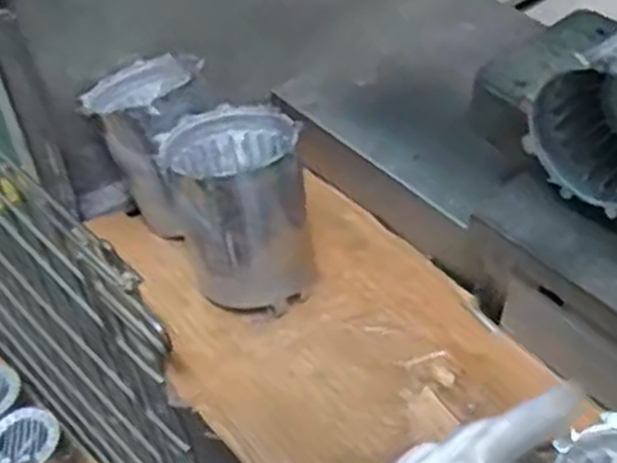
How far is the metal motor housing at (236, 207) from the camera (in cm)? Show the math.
Endpoints: (236, 105), (236, 310)
Physical span: about 14.8 cm
Span in the image = 310 - 105 = 205 px
Focal length: about 810 px
Depth = focal length * physical span / span in the image = 810 * 14.8 / 205 = 58.5 cm
